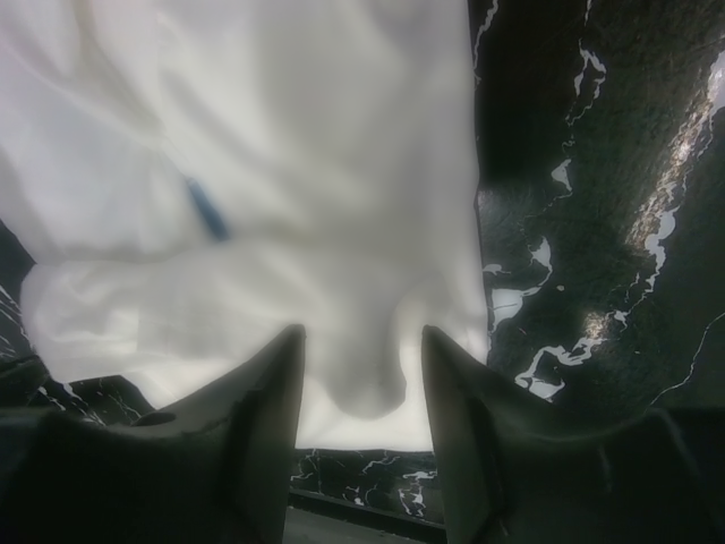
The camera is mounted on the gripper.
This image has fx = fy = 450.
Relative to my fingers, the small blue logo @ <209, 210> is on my left.
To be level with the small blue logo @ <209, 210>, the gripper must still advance 6.0cm.
